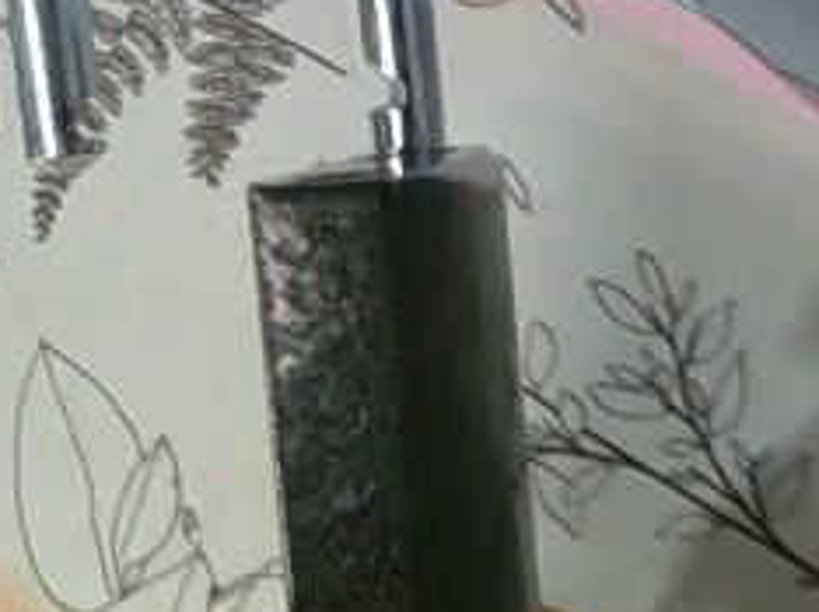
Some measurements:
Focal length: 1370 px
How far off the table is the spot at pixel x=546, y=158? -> ~0.0 centimeters
